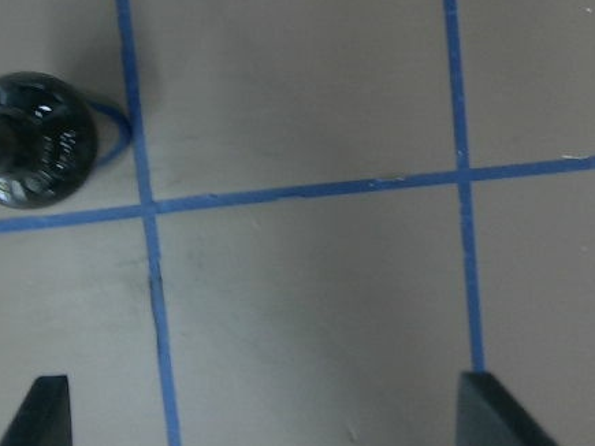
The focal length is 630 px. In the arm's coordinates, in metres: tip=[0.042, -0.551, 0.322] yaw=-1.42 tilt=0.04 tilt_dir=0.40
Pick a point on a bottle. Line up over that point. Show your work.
Bottle: pixel (22, 138)
Where the gripper would land: (231, 209)
Gap right in the image ≈ -0.097 m
Gap up in the image ≈ 0.060 m
Image right, in the arm's axes = (cos(yaw), sin(yaw)) = (cos(-1.42), sin(-1.42)) = (0.150, -0.989)
Image up, in the arm's axes = (-sin(yaw), cos(yaw)) = (0.989, 0.150)
Move = gap right × image right + gap up × image up = -0.097 × (0.150, -0.989) + 0.060 × (0.989, 0.150) = (0.045, 0.105) m
New position = tip + move = (0.042, -0.551) + (0.045, 0.105) = (0.087, -0.446) m
Distance to move = √(0.045² + 0.105²) = 0.114 m
Lined up before moving (within 0.02 m)? 0.114 ≥ 0.02, so no
